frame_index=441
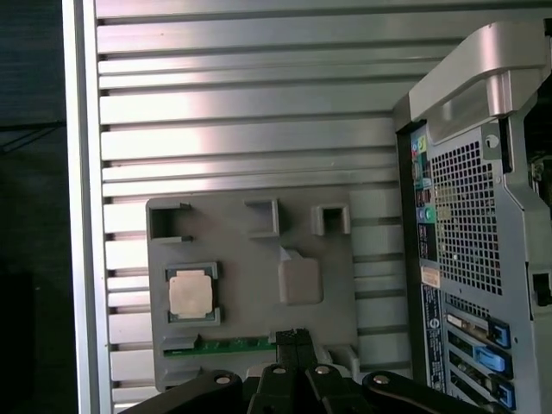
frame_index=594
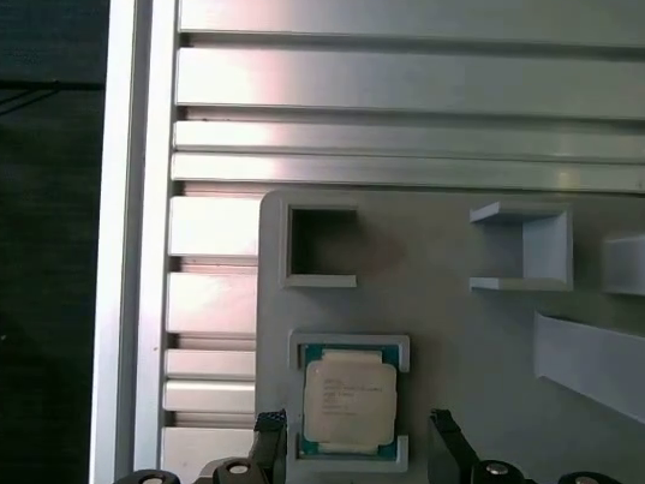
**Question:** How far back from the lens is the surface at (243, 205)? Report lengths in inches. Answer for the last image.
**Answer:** 9.9 inches

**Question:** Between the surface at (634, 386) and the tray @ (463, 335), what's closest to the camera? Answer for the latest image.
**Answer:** The surface at (634, 386)

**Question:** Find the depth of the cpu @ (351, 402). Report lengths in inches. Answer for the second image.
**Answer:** 8.8 inches

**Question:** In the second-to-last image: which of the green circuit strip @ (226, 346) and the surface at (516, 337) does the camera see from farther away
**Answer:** The green circuit strip @ (226, 346)

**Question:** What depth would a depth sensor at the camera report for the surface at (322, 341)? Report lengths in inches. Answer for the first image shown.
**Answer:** 14.4 inches

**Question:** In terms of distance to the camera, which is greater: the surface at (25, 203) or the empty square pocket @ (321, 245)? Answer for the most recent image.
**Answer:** The surface at (25, 203)

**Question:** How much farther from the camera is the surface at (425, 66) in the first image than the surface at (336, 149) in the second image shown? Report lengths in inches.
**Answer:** 5.1 inches

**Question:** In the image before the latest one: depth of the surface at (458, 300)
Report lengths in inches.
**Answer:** 11.5 inches

